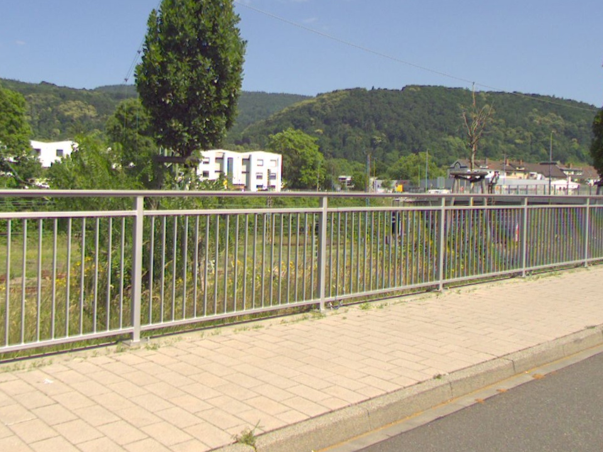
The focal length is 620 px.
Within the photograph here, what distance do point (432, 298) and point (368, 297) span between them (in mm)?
918

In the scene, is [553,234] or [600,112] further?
[600,112]

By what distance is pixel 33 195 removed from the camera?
463 cm

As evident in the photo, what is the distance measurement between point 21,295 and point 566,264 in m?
10.0

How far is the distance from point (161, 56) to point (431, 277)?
4.70 m

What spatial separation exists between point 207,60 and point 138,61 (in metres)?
0.92

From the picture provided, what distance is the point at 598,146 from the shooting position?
18329 millimetres

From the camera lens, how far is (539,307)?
8054 mm

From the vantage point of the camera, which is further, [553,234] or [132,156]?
[553,234]

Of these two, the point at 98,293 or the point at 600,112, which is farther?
the point at 600,112

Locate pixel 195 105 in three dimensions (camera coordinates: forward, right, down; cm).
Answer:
(840, -146, -160)

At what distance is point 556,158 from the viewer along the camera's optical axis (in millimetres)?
51163

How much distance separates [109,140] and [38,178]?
124 centimetres

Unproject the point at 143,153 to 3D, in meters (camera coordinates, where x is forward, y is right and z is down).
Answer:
(7.88, -2.06, -0.90)

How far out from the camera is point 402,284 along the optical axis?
9328 mm

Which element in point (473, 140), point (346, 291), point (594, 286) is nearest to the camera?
point (346, 291)

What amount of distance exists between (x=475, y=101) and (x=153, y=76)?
736 cm

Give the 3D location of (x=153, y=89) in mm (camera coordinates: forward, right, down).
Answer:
(7717, -1897, -1677)

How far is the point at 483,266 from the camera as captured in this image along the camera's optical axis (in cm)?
1076

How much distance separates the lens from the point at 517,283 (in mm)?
9827

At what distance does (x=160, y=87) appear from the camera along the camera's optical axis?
7729 mm

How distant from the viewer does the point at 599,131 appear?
18266 mm

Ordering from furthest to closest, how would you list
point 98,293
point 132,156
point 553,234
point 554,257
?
point 554,257 → point 553,234 → point 132,156 → point 98,293
